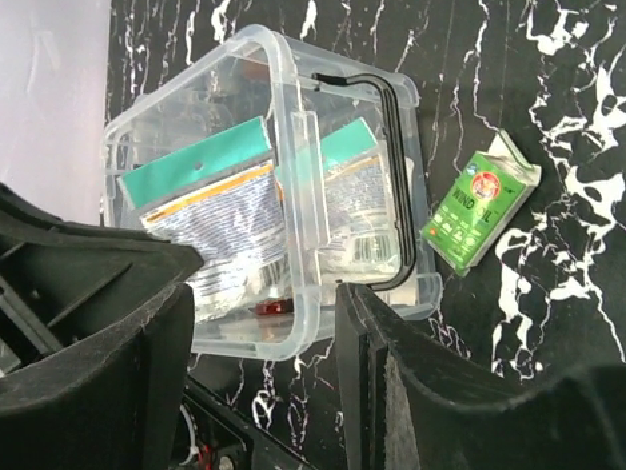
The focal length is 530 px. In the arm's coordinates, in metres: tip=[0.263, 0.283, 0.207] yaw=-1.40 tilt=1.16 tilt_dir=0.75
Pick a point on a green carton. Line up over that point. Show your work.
Green carton: pixel (491, 188)
Where the gripper would land: (553, 266)
Offset right in the picture ≈ -0.020 m
Offset up in the picture ≈ 0.040 m
Picture right, in the arm's axes = (cos(yaw), sin(yaw)) = (cos(-1.40), sin(-1.40)) = (0.170, -0.985)
Picture up, in the arm's axes = (-sin(yaw), cos(yaw)) = (0.985, 0.170)
Move = offset right × picture right + offset up × picture up = -0.020 × (0.170, -0.985) + 0.040 × (0.985, 0.170) = (0.036, 0.026) m
Target = tip + move = (0.263, 0.283) + (0.036, 0.026) = (0.299, 0.309) m
Distance to move = √(0.036² + 0.026²) = 0.044 m
Lined up to begin with (within 0.02 m)? 0.044 ≥ 0.02, so no
